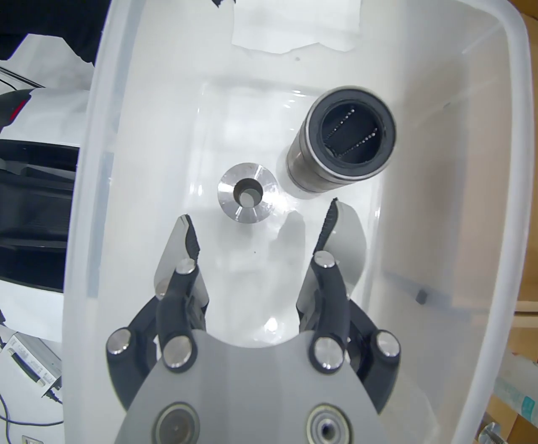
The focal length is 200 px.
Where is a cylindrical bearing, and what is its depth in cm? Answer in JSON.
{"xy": [344, 141], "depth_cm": 13.4}
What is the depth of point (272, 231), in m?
0.173
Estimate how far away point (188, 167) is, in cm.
17.1
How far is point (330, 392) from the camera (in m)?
0.049
